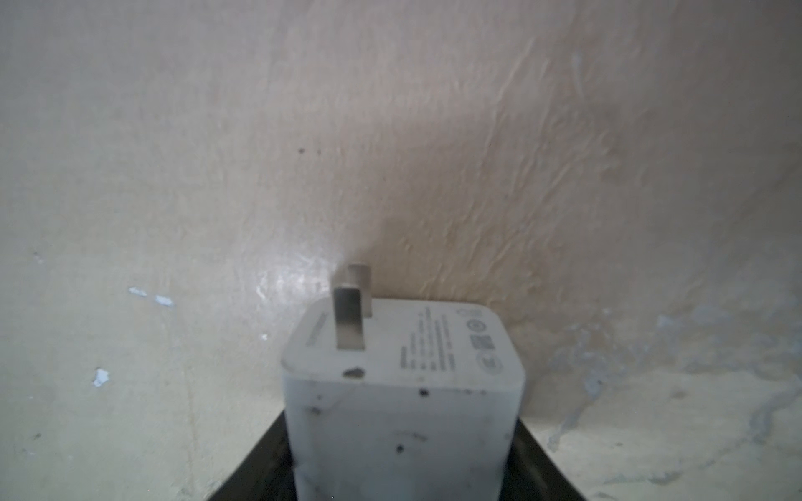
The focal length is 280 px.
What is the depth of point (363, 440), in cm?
6.3
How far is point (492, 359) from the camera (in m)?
0.065
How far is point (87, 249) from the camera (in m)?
0.094
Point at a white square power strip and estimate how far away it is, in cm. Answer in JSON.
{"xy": [405, 390], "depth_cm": 5.9}
